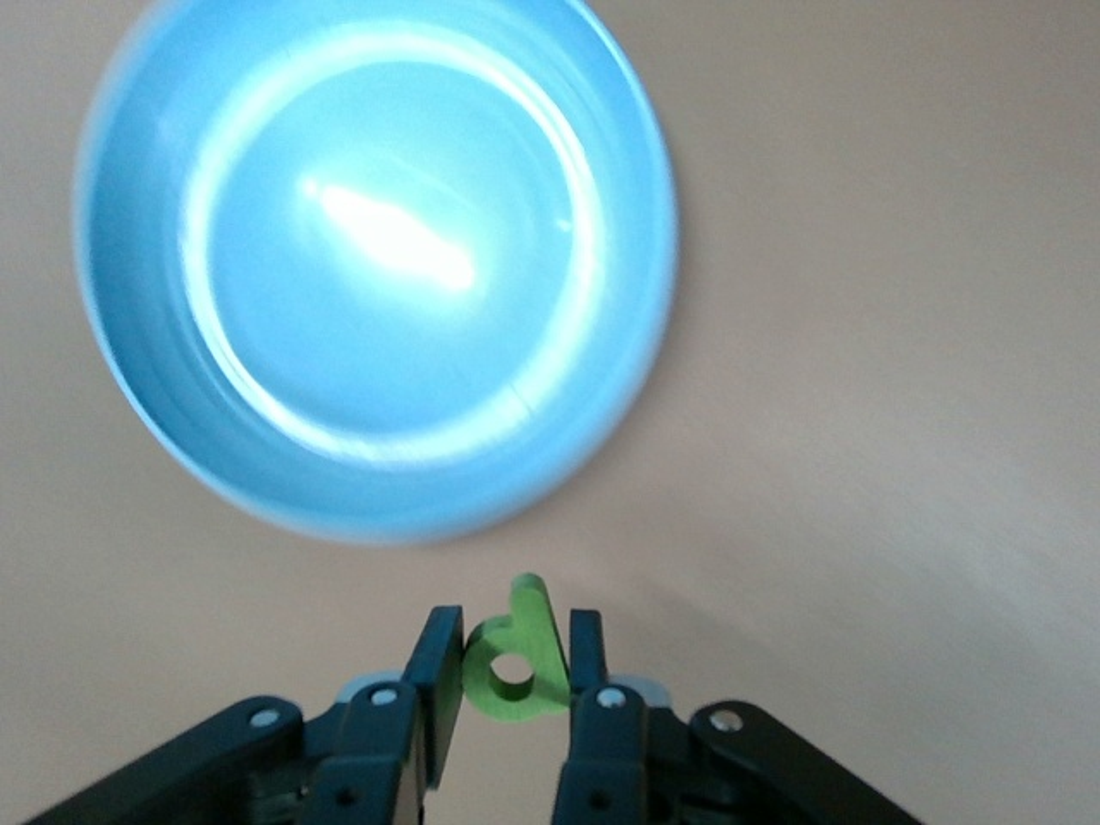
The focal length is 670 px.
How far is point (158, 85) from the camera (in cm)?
22.2
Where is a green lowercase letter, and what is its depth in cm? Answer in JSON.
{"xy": [516, 650], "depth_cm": 15.0}
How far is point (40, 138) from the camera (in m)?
0.250
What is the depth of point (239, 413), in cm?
23.9
